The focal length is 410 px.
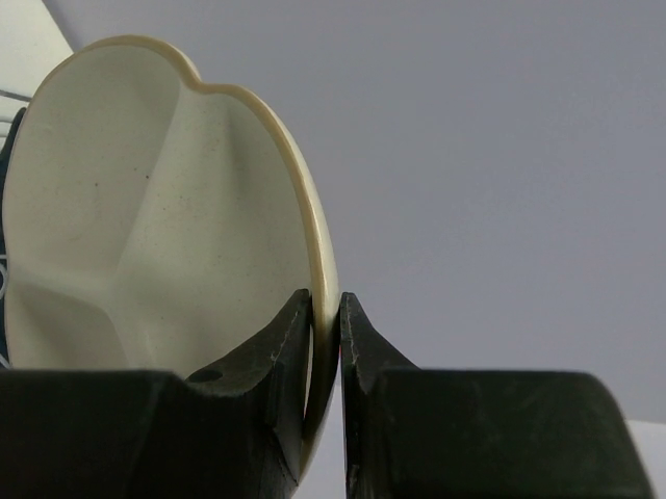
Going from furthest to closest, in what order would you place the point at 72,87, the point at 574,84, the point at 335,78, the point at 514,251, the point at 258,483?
the point at 514,251 > the point at 335,78 > the point at 574,84 > the point at 72,87 > the point at 258,483

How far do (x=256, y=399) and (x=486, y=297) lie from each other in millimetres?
434

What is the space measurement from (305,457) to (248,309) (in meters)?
0.07

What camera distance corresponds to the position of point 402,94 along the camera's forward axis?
32.7cm

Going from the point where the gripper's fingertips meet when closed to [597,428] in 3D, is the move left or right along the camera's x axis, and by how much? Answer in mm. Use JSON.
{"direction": "right", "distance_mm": 25}

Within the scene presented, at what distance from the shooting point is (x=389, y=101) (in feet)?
1.09

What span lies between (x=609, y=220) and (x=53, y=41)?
1.677 feet

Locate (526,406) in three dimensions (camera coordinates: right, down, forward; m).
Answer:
(0.014, 0.012, 0.032)

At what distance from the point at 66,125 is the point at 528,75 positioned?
0.972 ft

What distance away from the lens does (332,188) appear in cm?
40.7

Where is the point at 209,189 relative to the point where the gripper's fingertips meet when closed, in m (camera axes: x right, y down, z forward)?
(-0.051, -0.043, 0.026)

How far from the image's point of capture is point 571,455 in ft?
0.10

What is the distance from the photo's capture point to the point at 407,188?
0.39m

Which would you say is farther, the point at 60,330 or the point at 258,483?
the point at 60,330

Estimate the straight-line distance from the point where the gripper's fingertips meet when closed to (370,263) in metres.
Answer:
0.32

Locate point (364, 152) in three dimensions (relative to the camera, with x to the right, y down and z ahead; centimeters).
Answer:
(2.1, -8.6, 37.0)

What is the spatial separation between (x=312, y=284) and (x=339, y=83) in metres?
0.25

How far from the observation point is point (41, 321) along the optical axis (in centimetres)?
21.9

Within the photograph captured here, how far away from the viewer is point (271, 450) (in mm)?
68

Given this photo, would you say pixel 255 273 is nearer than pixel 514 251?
Yes

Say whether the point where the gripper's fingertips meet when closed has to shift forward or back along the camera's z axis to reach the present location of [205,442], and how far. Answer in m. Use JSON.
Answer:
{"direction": "back", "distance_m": 0.104}

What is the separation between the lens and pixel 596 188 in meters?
0.34

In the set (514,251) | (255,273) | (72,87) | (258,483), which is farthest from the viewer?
(514,251)

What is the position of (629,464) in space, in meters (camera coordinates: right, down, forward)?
(0.021, 0.016, 0.029)

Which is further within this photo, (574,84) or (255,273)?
(574,84)

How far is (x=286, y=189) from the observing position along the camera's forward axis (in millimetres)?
151

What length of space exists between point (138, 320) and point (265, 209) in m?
0.09
